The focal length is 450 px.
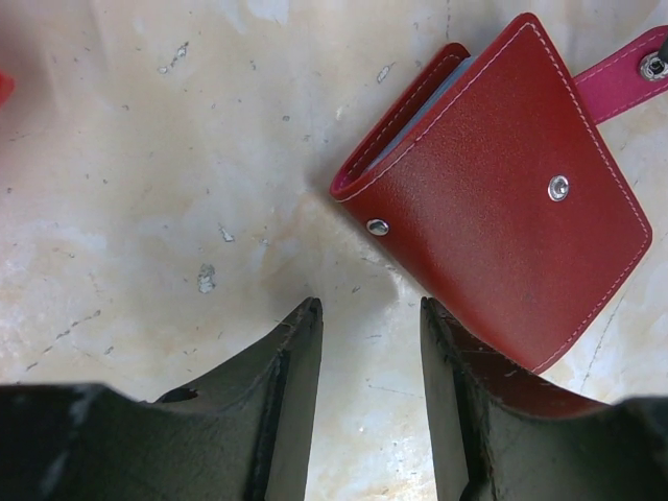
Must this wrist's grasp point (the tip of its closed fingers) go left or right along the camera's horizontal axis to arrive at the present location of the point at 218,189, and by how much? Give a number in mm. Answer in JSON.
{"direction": "left", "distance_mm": 46}

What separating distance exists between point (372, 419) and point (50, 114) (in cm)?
14.1

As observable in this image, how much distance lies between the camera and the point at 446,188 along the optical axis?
134mm

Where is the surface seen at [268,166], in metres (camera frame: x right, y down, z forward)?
(-0.020, -0.026, 0.141)

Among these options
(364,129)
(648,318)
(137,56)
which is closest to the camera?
(137,56)

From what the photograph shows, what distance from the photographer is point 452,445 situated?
8.6cm

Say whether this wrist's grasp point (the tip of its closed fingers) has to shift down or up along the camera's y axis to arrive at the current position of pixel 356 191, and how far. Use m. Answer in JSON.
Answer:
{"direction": "up", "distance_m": 0.036}

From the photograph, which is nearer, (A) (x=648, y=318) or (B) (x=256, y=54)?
(B) (x=256, y=54)

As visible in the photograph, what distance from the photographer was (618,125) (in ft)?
0.57

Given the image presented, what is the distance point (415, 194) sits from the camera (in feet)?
0.43

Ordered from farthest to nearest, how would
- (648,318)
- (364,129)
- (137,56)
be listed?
1. (648,318)
2. (364,129)
3. (137,56)

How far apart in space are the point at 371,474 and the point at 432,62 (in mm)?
153

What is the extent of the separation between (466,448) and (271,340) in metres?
0.05

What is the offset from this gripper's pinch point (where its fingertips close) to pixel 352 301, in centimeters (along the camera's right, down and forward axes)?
(-0.5, -0.2, 0.9)

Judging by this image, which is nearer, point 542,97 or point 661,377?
point 542,97

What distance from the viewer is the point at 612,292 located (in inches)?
6.42

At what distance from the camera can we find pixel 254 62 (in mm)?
134

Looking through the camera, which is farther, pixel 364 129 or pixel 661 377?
pixel 661 377

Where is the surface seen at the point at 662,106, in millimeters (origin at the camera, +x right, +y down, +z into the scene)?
(138, -60, 178)

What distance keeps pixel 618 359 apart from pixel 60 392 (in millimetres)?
228

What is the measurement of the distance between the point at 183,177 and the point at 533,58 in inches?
4.38

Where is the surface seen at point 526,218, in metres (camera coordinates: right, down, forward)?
(0.064, -0.011, 0.145)

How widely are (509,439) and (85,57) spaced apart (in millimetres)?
134

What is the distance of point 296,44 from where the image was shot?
0.14 m

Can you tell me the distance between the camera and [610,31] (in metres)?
0.16

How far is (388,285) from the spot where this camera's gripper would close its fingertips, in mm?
16

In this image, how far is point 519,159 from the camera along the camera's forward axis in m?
0.14
